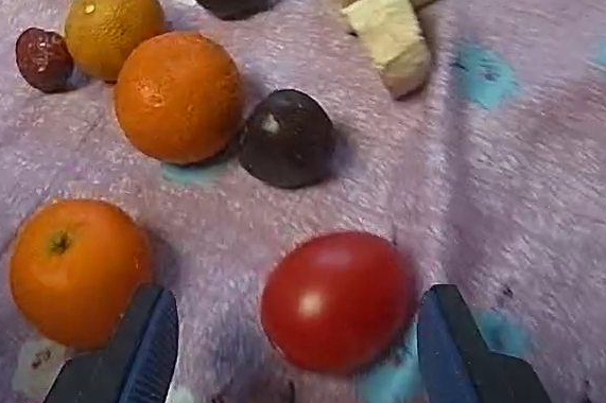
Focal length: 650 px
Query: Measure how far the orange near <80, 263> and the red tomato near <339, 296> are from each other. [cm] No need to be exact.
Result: 6 centimeters
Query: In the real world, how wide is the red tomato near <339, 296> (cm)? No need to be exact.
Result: 3 centimeters
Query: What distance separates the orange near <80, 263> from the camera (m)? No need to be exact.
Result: 0.13 meters
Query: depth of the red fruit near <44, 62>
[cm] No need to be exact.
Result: 20 centimeters
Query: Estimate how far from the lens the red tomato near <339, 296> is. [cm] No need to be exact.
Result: 12 centimeters
